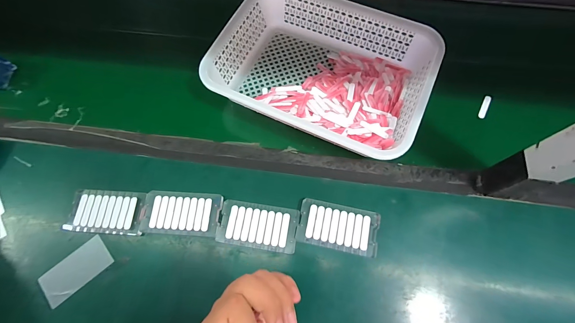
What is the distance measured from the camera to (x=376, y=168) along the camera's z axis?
1.532ft

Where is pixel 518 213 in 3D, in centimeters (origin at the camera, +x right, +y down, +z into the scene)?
(36.2, 8.1, 43.3)

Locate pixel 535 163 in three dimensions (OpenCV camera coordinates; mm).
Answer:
(314, 2, 349)

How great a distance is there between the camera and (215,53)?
475 millimetres

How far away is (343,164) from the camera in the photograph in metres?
0.472

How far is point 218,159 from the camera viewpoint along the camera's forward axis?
1.583ft

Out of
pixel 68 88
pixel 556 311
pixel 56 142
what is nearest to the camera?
pixel 556 311

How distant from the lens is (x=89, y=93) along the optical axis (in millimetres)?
769

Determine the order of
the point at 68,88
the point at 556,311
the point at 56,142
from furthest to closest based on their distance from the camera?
the point at 68,88
the point at 56,142
the point at 556,311

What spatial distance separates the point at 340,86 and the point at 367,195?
210 mm

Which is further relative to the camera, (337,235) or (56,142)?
(56,142)

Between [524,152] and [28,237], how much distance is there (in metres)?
0.743

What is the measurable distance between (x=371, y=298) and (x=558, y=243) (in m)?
0.304

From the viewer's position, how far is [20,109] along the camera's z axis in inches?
21.51

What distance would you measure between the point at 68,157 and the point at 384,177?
0.554 meters

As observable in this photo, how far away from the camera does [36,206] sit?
0.466 meters

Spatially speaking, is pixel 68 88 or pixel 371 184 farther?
pixel 68 88

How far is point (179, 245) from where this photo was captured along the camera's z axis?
0.432 m

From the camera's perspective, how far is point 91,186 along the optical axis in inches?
18.88

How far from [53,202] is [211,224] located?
0.924 ft

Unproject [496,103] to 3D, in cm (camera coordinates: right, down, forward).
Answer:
(38.3, -10.7, 50.5)

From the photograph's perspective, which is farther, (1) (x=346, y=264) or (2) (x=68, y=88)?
(2) (x=68, y=88)

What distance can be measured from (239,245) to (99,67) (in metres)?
0.718
